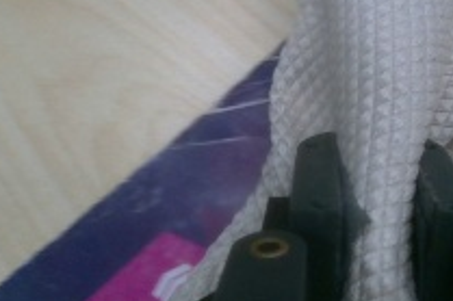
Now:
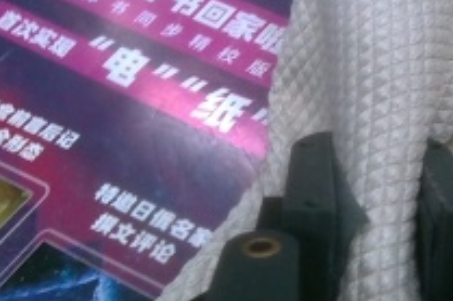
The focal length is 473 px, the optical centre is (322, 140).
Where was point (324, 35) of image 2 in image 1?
moved
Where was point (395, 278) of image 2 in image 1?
moved
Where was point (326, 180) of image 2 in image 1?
on the gripper
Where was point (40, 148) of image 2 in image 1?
out of view
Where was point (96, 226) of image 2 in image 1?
out of view
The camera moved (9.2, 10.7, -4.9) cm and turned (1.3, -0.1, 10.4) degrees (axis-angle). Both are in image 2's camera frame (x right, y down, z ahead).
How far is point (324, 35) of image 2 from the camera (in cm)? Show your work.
In image 1: it moved, so can't triangulate
Depth by eye ~ 9.5 cm
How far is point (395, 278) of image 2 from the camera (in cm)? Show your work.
In image 1: it moved, so can't triangulate
Depth by eye ~ 7.3 cm
